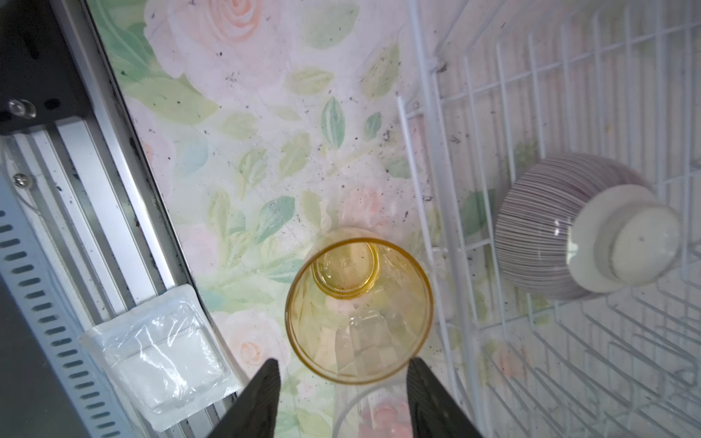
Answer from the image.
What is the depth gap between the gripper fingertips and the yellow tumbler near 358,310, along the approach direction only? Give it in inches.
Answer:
4.6 in
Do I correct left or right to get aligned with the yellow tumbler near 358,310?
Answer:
right
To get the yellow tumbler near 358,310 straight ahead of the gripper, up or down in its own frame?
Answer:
down
